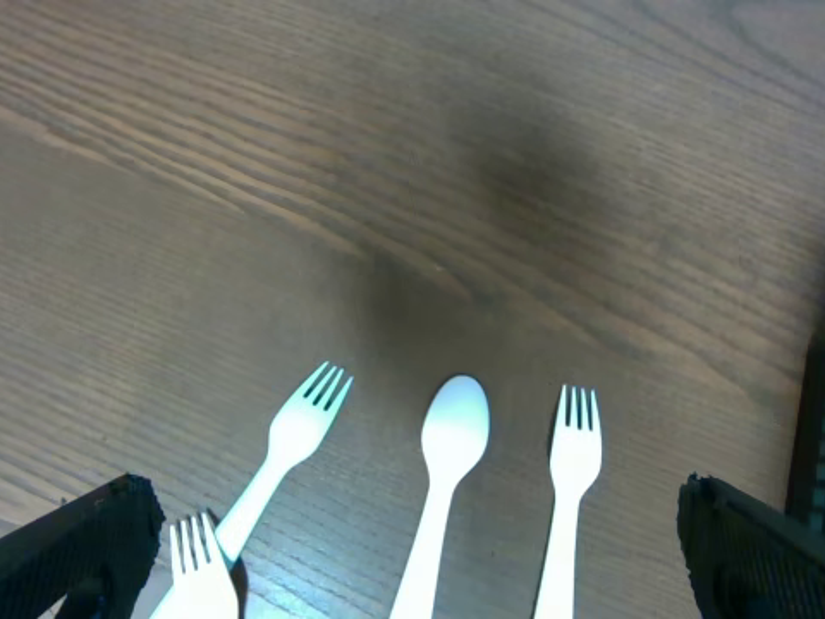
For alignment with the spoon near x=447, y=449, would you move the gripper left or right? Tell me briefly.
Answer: Right, judging by the image.
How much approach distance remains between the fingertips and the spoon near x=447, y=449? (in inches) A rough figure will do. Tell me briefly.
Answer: 6 inches more.
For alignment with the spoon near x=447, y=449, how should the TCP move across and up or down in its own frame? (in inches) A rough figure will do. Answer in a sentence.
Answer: The gripper should go 1 inch to the right and 4 inches down.
